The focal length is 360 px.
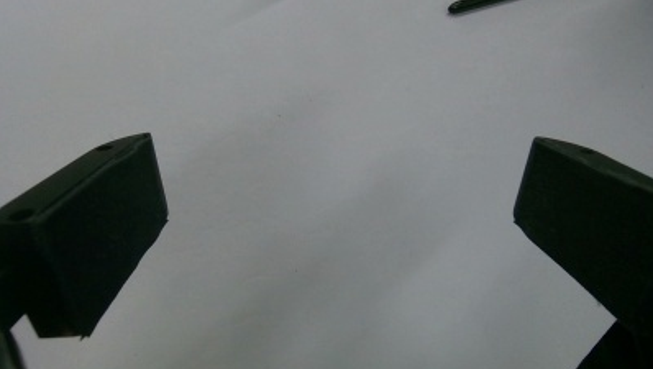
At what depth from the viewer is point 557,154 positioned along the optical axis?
2.95 inches

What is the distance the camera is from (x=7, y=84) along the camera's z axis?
0.664 feet

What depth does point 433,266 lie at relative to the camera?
164 mm

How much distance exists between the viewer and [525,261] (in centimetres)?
16.5

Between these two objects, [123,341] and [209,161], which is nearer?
[123,341]

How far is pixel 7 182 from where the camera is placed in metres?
0.175

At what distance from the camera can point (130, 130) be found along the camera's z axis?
19.1cm

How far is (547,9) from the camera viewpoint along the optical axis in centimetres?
24.4

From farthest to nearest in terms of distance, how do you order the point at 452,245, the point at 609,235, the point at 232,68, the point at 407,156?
the point at 232,68, the point at 407,156, the point at 452,245, the point at 609,235

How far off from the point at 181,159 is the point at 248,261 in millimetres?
66

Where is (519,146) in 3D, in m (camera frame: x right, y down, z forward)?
(0.104, -0.020, 0.193)

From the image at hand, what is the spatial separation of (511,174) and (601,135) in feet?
0.201

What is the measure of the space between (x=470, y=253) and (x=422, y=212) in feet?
0.093

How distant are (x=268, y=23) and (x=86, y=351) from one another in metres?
0.205

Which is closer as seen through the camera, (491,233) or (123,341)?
(123,341)

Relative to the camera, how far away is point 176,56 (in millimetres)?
216

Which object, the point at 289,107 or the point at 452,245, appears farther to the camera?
the point at 289,107

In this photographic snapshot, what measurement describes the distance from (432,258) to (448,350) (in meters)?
0.039

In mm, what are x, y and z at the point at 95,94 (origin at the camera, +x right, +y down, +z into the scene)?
(-133, -52, 202)

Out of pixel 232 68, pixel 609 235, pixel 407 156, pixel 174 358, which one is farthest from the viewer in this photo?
pixel 232 68

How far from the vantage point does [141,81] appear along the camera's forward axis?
8.16 inches

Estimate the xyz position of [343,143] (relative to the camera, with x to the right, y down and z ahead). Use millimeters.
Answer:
(9, -22, 192)

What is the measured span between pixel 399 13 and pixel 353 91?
0.249ft
